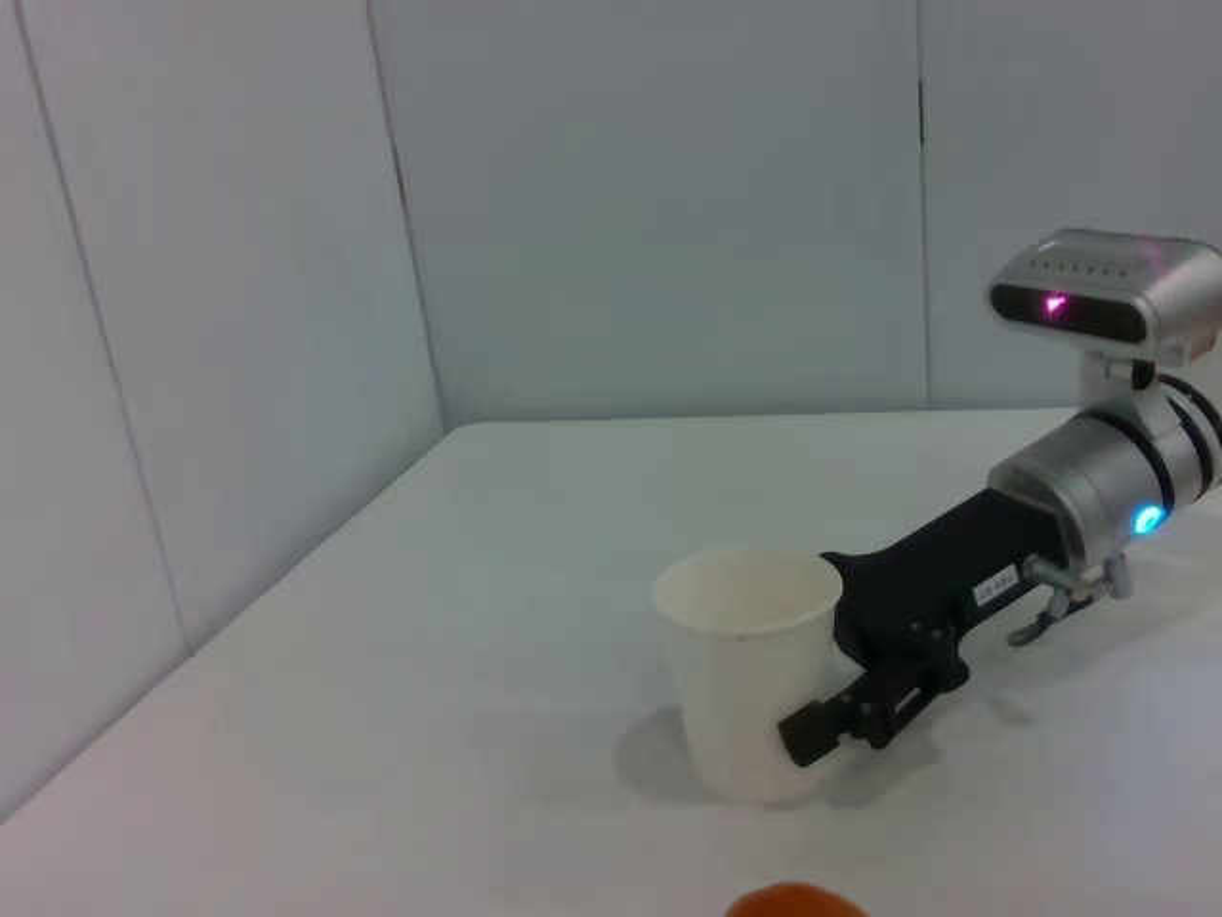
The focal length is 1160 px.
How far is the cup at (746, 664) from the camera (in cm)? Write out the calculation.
Actual size ≈ 9.9 cm
Edges: (746, 549), (746, 803)
Size in pixels = 803 - 549 = 254 px
Distance = focal length * actual size / size in pixels = 1160 * 9.9 / 254 = 45.2 cm
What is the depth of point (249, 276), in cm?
69.1
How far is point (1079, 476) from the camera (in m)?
0.465
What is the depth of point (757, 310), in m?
0.868
